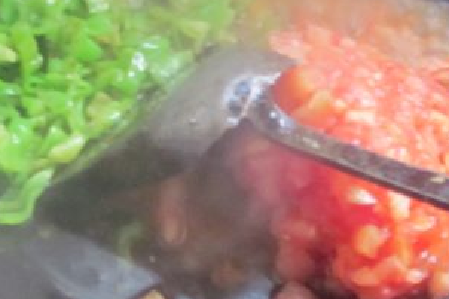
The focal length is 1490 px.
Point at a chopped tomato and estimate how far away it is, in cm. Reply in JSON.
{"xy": [362, 210], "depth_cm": 45.3}
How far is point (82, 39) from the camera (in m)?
0.497
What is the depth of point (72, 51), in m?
0.498
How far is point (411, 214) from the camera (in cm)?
45.3
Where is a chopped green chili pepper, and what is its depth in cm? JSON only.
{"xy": [39, 34], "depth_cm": 50.0}
